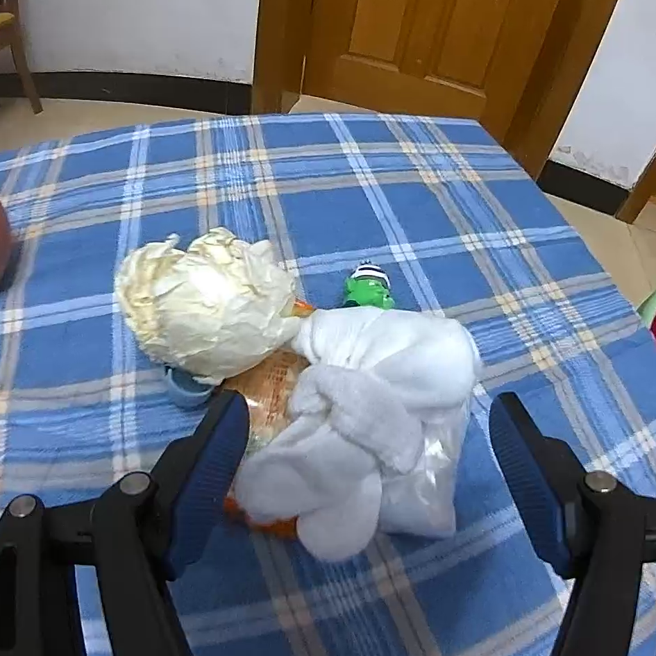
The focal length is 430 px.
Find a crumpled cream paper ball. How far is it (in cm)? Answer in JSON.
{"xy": [205, 305], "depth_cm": 11.8}
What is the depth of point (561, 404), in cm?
19.0
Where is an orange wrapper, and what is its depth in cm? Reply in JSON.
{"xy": [271, 382], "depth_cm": 15.0}
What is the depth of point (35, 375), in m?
0.143
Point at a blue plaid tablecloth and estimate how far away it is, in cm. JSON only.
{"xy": [414, 215], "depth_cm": 26.1}
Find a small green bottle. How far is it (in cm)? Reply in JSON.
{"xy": [369, 290], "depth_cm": 18.9}
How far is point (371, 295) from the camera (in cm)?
18.8
